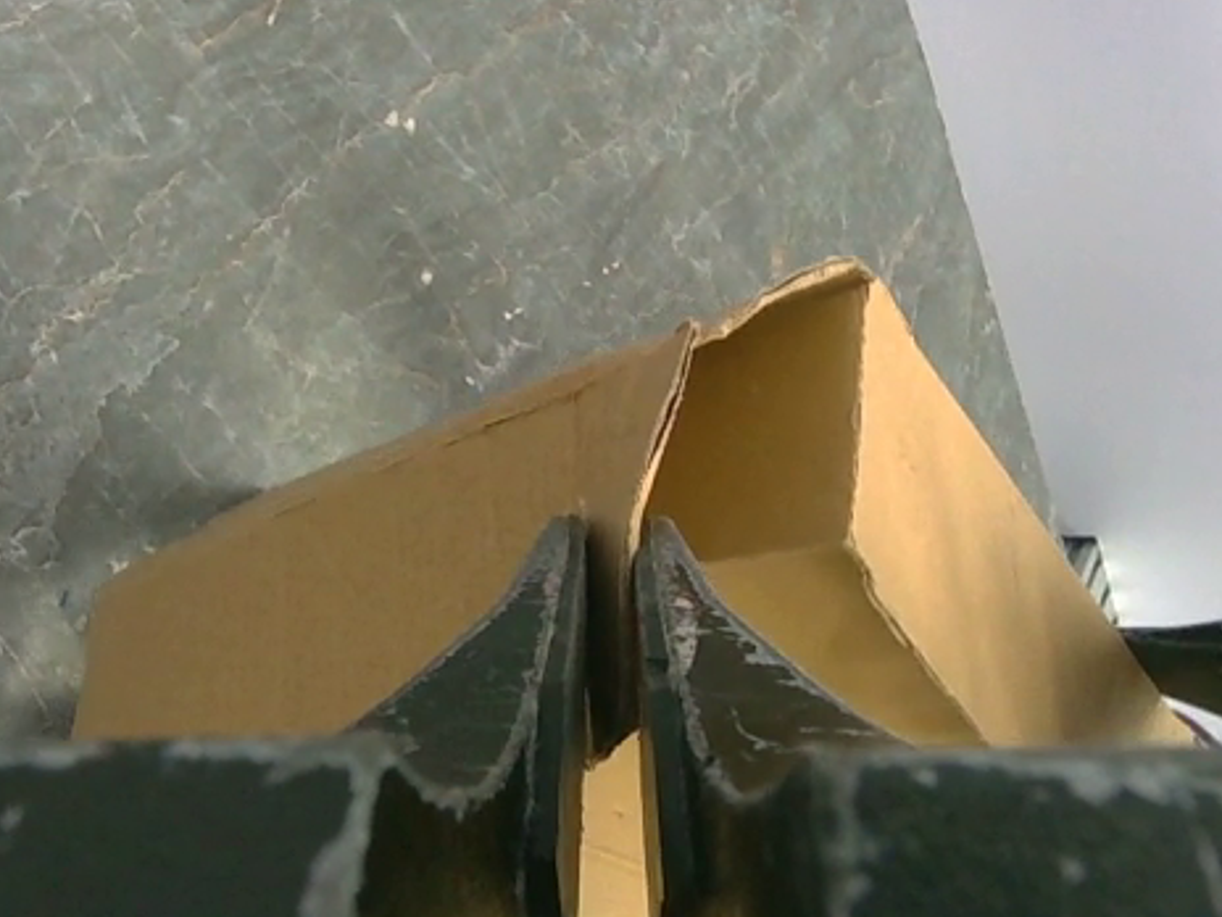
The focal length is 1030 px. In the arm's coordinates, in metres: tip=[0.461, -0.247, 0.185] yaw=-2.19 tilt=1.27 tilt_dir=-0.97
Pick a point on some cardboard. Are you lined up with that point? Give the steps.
Cardboard: pixel (844, 507)
Spot straight below the gripper: (421, 551)
Offset right in the image ≈ 0.046 m
Offset up in the image ≈ 0.007 m
Image right, in the arm's axes = (cos(yaw), sin(yaw)) = (cos(-2.19), sin(-2.19)) = (-0.580, -0.814)
Image up, in the arm's axes = (-sin(yaw), cos(yaw)) = (0.814, -0.580)
Move = offset right × image right + offset up × image up = 0.046 × (-0.580, -0.814) + 0.007 × (0.814, -0.580) = (-0.021, -0.042) m
New position = tip + move = (0.461, -0.247) + (-0.021, -0.042) = (0.440, -0.289) m
Length of the move = √((-0.021)² + (-0.042)²) = 0.047 m
Lined up (within 0.02 m)? 0.047 ≥ 0.02, so no
